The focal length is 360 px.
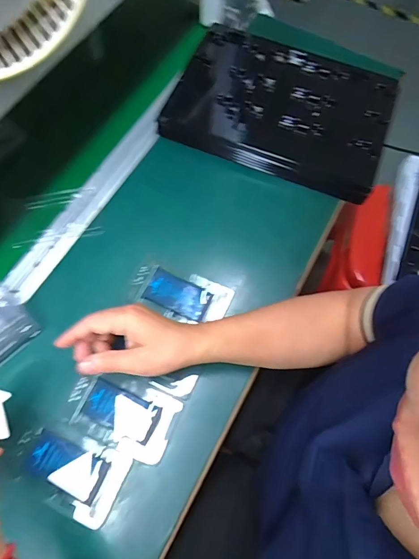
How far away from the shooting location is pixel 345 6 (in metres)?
1.38

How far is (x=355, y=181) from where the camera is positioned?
0.51 m

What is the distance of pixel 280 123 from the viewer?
53.7 cm

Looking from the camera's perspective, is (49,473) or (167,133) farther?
(167,133)

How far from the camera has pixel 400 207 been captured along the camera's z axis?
28.04 inches

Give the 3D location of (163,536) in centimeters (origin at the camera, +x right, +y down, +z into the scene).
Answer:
(-5.0, 27.5, 38.1)

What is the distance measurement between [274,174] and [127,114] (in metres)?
0.64

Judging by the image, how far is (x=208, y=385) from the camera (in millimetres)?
423

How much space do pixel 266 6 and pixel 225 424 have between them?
69.9 cm

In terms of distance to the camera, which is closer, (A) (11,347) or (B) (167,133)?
(A) (11,347)

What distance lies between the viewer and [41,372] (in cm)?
43.1

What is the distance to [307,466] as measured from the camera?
0.30 meters

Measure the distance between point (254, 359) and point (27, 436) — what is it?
268 mm

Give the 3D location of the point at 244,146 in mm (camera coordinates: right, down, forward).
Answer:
(50, -191, 512)

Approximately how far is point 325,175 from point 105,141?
768 mm

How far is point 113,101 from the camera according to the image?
3.178 feet

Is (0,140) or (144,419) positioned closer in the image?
(144,419)

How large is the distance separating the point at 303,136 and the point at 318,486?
455 millimetres

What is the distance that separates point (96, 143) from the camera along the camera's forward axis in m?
1.06

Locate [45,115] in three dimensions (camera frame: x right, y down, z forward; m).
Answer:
(-0.440, -0.440, 0.958)

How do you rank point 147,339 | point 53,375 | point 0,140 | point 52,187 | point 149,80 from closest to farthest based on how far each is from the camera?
point 147,339, point 53,375, point 0,140, point 149,80, point 52,187

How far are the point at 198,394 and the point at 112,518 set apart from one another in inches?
6.18

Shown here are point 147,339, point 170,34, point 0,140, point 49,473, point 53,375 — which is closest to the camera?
point 147,339
